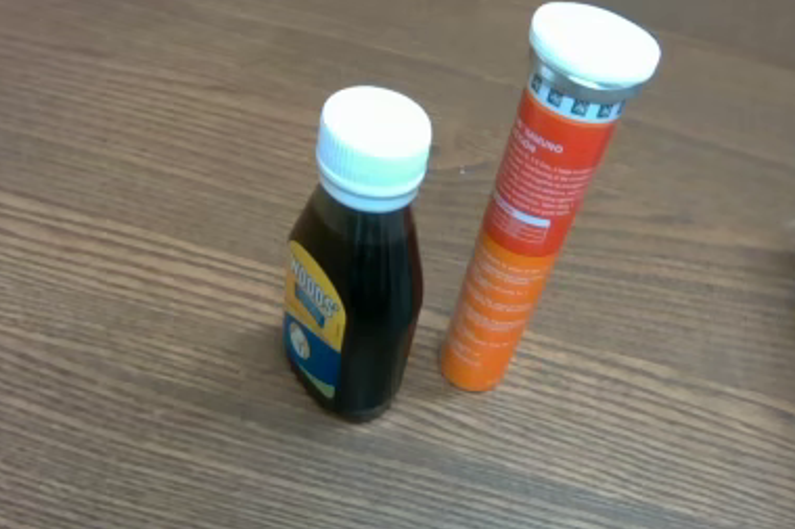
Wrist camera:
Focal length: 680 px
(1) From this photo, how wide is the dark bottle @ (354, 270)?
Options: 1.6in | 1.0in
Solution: 1.6in
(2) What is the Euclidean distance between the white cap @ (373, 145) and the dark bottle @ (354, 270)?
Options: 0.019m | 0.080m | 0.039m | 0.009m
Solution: 0.039m
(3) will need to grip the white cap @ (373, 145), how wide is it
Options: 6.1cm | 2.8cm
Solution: 2.8cm
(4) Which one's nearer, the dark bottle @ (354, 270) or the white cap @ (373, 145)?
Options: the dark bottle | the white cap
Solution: the white cap
